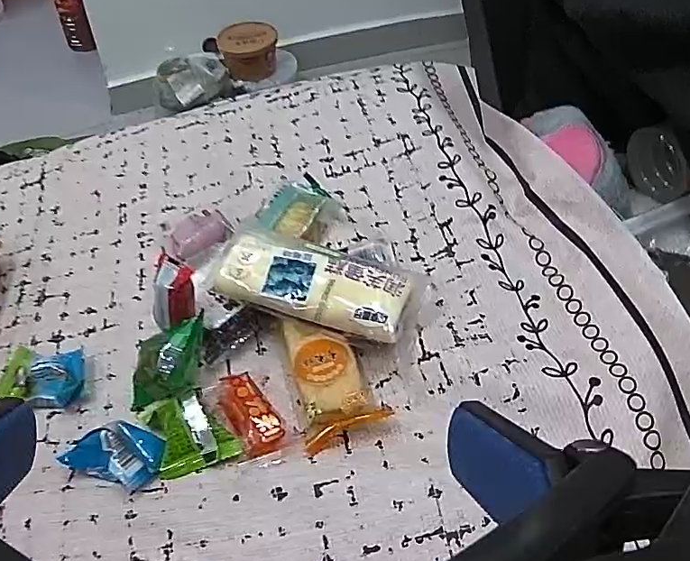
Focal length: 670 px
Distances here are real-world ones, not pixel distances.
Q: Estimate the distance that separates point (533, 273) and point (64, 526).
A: 318 millimetres
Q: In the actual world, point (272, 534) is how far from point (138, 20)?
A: 1392 millimetres
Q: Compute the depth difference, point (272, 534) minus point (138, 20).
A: -1100 millimetres
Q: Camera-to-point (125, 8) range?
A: 1403 millimetres
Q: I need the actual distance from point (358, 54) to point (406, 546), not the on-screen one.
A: 1444 millimetres
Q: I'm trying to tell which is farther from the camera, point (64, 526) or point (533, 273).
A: point (533, 273)
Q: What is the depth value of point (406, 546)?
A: 315 millimetres
